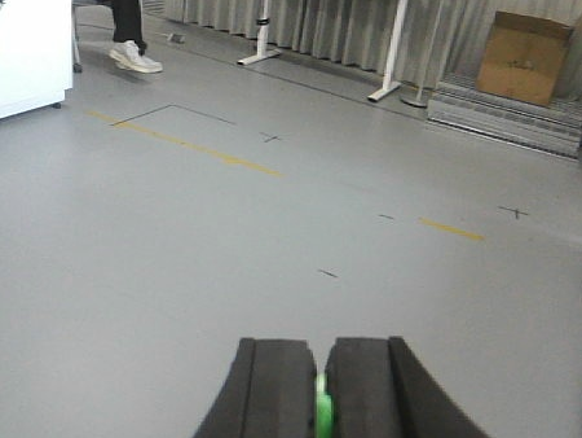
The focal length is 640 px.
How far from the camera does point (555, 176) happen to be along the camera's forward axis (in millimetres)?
3562

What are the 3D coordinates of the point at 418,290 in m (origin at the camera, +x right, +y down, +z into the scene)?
(0.445, 0.251, 2.214)

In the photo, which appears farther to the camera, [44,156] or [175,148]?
[175,148]

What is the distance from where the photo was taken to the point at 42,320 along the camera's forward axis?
177.6cm

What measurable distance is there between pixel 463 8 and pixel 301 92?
140.6 cm

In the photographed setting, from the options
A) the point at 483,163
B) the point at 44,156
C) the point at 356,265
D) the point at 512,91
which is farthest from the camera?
the point at 512,91

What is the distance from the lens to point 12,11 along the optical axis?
9.216 feet

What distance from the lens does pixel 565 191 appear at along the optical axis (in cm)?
337.2

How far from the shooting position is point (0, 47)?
2.821 meters

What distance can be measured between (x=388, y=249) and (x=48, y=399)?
135.6 cm

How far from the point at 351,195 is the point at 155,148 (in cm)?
93.6

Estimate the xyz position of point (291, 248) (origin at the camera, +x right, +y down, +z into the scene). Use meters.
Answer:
(0.003, 0.107, 2.347)

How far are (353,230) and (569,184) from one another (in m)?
1.589

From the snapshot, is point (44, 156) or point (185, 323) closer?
point (185, 323)

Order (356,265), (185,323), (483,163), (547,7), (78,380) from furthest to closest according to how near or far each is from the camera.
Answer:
1. (547,7)
2. (483,163)
3. (356,265)
4. (185,323)
5. (78,380)

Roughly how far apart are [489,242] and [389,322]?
0.858 meters

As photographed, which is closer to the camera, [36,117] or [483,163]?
[36,117]

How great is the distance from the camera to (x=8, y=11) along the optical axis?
2.788m

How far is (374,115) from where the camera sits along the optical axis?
4.086 metres

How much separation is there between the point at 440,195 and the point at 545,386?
1.341 metres

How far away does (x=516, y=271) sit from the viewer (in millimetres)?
2454

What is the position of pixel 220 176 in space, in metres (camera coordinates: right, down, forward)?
(-0.310, -0.187, 2.832)

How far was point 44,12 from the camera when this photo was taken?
298.0 cm
